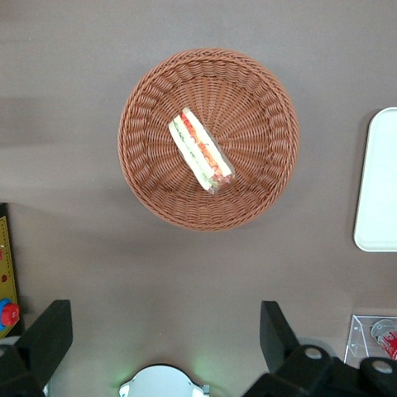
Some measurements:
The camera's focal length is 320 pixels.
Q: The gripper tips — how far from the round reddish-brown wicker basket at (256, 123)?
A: The fingertips are 17.5 inches from the round reddish-brown wicker basket at (256, 123).
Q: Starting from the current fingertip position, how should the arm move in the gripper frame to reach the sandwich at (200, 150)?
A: It needs 1.0 inches right, 3.0 inches up and 13.2 inches forward.
